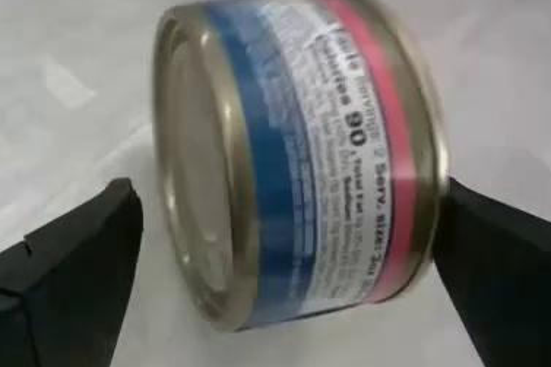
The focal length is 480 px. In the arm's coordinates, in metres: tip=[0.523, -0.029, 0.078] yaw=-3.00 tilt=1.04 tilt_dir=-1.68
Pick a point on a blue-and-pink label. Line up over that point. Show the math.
Blue-and-pink label: pixel (322, 148)
Where the gripper would land: (281, 203)
Gap right in the image ~ -0.007 m, after correcting for the viewing angle (in raw pixels, the point is right of the landing spot)
Gap up in the image ~ -0.004 m
Image right, in the arm's axes = (cos(yaw), sin(yaw)) = (cos(-3.00), sin(-3.00)) = (-0.990, -0.141)
Image up, in the arm's axes = (-sin(yaw), cos(yaw)) = (0.141, -0.990)
Move = gap right * image right + gap up * image up = -0.007 * (-0.990, -0.141) + (-0.004) * (0.141, -0.990) = (0.006, 0.005) m
New position = tip + move = (0.523, -0.029) + (0.006, 0.005) = (0.529, -0.024) m
Length of the move = sqrt(0.006**2 + 0.005**2) = 0.008 m
Lined up already (within 0.02 m)? 0.008 < 0.02, so yes
